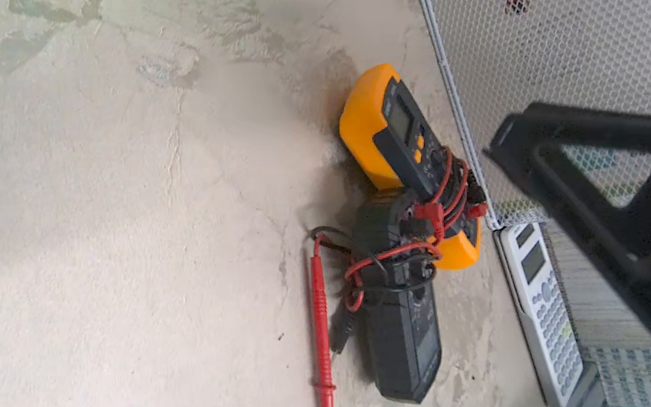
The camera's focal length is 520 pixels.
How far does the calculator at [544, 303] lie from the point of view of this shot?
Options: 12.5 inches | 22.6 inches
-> 22.6 inches
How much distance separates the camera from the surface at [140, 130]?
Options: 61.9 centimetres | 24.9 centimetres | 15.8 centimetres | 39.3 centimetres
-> 24.9 centimetres
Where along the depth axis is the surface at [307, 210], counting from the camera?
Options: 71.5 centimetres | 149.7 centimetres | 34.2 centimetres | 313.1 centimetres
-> 34.2 centimetres
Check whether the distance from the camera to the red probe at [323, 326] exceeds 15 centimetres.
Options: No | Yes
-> Yes
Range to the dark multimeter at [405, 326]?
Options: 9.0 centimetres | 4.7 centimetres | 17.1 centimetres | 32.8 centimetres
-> 32.8 centimetres
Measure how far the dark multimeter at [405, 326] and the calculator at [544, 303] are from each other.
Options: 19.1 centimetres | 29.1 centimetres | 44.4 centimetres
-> 29.1 centimetres
